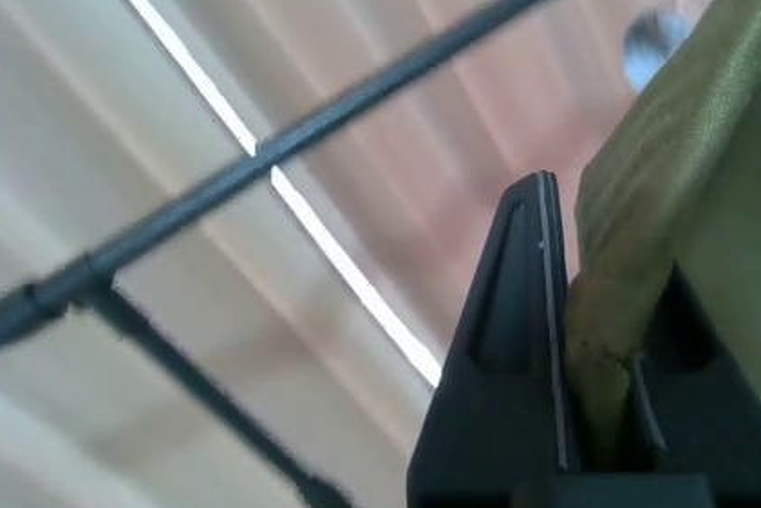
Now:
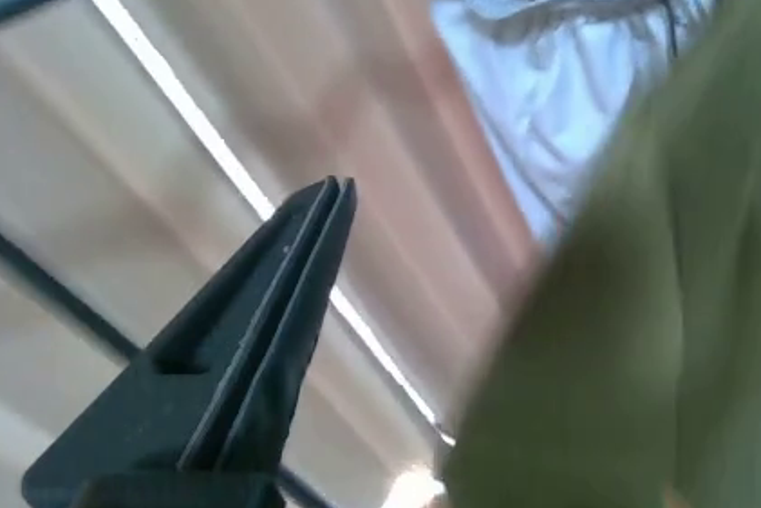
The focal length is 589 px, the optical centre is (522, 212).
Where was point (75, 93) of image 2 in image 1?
[236, 236]
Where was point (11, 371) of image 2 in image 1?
[179, 482]
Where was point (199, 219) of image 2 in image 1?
[335, 336]
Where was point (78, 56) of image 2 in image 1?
[240, 206]
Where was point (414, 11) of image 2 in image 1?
[517, 134]
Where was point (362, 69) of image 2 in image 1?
[473, 190]
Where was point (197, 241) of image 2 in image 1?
[332, 356]
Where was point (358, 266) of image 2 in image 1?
hidden
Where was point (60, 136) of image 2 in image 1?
[223, 273]
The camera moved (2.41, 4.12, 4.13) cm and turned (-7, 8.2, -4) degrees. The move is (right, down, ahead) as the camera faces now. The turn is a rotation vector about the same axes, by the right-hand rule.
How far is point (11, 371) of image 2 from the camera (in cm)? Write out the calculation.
Match in image 1: (179, 482)
Lens distortion: too large to triangulate
Depth ~ 70.6 cm
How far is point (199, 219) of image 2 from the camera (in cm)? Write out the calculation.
Match in image 1: (335, 336)
Lens distortion: small
Corrected for the turn = (335, 336) rotated by (7, -8.2, 4) degrees = (235, 251)
Disparity in x = 235 - 199 = 36 px
Pixels from centre = 235 - 522 = -287 px
Depth = (focal length * move right - pixels from centre * move ahead) / disparity = (589 * 2.41 - (-287) * 4.13) / 36 = (1419.49 - (-1185.31)) / 36 = 2604.8 / 36 = 72.4 cm
